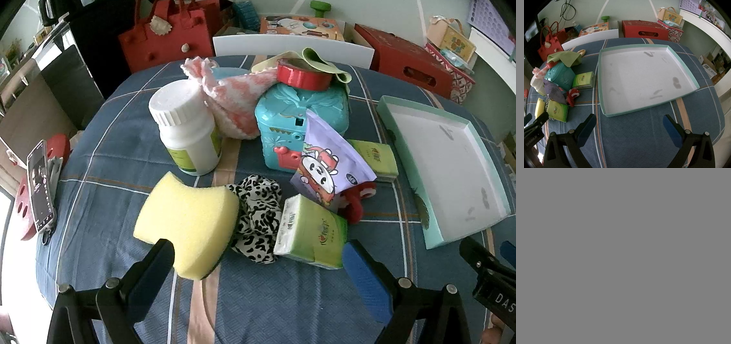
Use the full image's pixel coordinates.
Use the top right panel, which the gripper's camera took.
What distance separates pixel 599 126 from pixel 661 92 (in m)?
0.179

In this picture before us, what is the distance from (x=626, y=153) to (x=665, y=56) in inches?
13.57

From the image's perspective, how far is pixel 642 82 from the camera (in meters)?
0.216

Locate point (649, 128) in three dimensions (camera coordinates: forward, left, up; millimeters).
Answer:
(163, -47, -85)

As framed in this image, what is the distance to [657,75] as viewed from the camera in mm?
231

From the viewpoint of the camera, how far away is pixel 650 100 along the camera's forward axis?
19.3 centimetres

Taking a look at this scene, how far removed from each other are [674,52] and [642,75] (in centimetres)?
18.7

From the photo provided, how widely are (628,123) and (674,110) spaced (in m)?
0.124

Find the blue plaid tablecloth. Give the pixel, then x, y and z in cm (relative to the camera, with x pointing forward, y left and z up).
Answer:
[634,135], at (15.5, -1.2, -9.8)

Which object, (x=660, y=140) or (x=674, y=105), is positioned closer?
(x=660, y=140)

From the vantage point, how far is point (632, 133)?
15.7 cm

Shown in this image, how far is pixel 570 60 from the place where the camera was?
0.180 m

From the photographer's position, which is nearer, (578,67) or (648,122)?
(648,122)

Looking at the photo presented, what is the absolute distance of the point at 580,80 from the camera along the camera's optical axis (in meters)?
0.193

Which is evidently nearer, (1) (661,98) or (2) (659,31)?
(1) (661,98)

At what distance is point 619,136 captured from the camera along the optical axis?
0.154 meters

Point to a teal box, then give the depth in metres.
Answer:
(561, 77), 0.156 metres

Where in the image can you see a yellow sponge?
[539,108]

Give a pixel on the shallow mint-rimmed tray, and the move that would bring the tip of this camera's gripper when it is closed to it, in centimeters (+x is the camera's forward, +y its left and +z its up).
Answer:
(681, 62), offset (11.0, -19.8, 14.7)

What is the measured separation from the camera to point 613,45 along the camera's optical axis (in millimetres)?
313

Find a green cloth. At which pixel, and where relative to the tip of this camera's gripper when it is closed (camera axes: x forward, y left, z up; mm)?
(566, 58), offset (37, 183, 133)

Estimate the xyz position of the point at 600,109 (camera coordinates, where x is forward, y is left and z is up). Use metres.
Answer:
(0.181, 0.067, -0.044)
